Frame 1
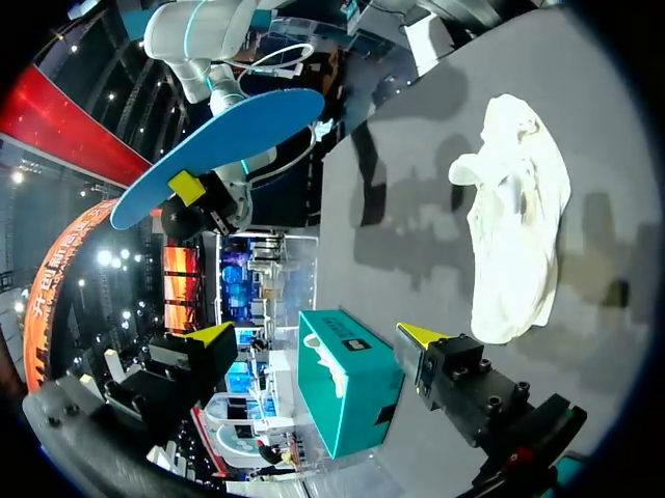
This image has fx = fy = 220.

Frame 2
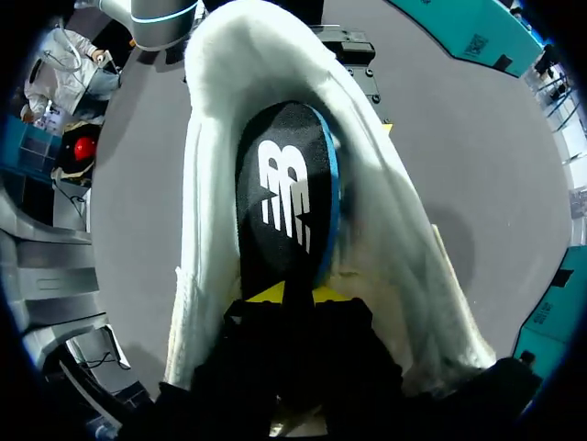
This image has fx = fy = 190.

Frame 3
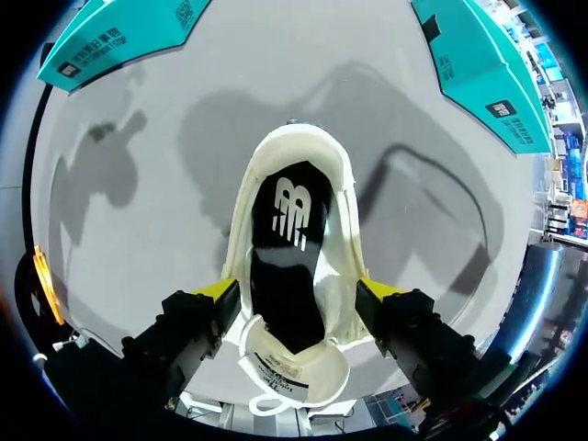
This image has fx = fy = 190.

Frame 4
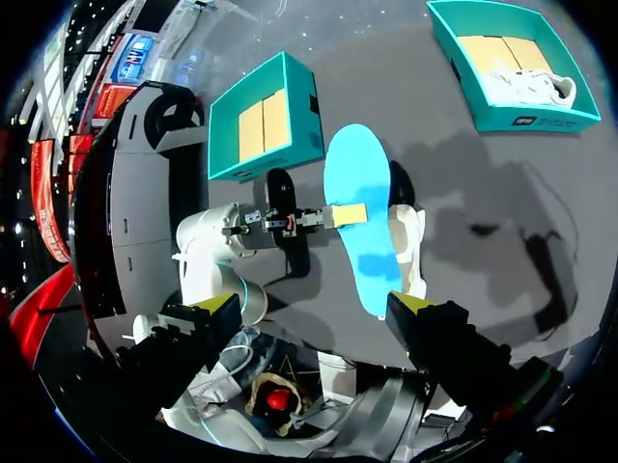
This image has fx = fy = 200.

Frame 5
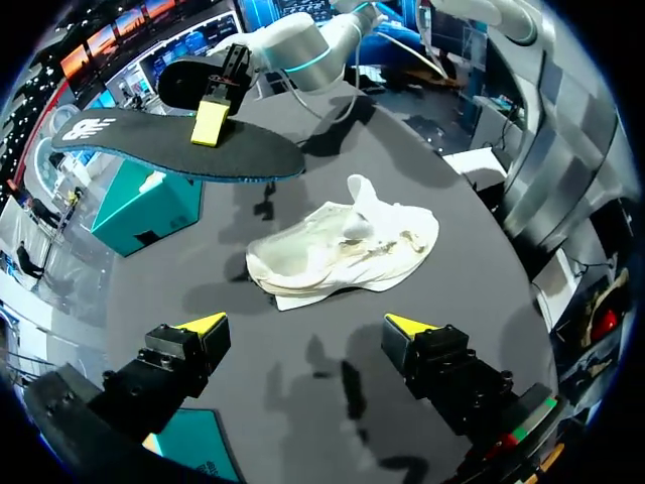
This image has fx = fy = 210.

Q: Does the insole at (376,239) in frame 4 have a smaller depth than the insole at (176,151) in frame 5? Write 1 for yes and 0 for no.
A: 0
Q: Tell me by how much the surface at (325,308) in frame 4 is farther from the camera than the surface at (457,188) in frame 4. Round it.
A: 0.21 metres
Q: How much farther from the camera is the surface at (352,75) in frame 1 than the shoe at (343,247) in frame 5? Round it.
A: 2.19 metres
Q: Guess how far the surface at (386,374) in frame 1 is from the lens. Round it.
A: 0.37 metres
